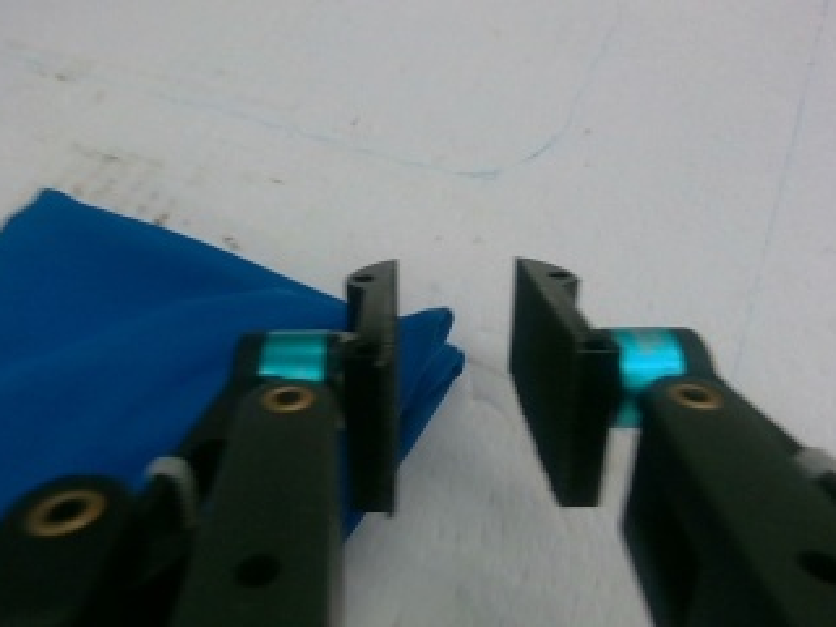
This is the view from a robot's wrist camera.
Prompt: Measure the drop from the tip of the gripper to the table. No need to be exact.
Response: 4 centimetres

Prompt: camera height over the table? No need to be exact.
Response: 14 centimetres

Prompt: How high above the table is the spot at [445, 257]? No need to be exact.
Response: 0 centimetres

